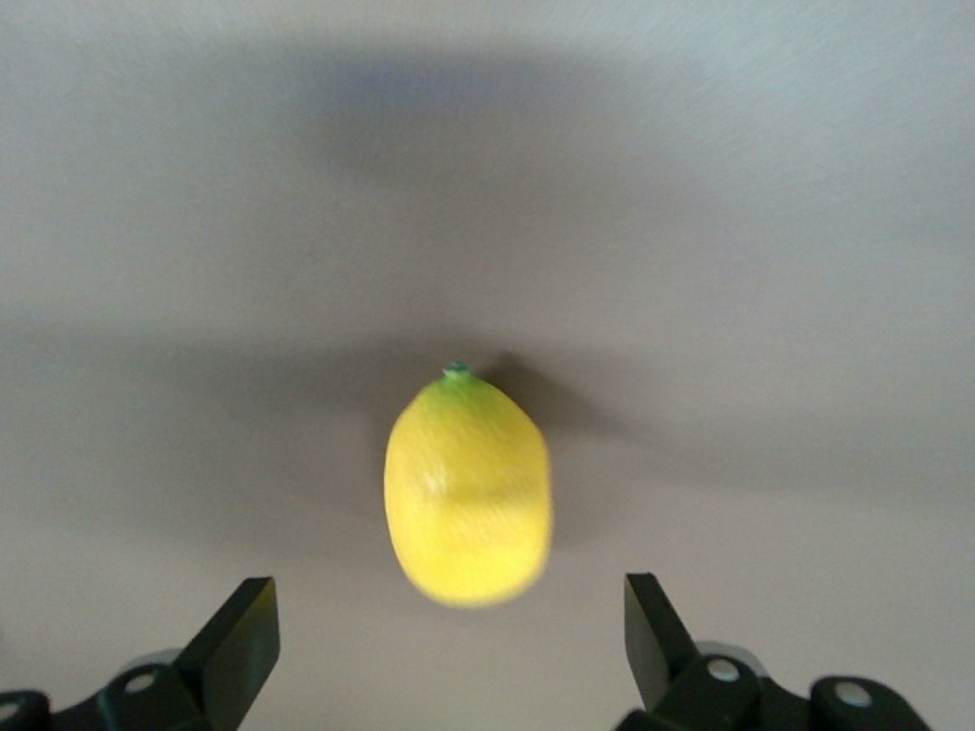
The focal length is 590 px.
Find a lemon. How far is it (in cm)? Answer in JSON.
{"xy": [468, 483], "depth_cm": 19.0}
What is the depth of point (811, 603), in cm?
26.2
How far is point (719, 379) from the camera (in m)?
0.221
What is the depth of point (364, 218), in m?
0.215
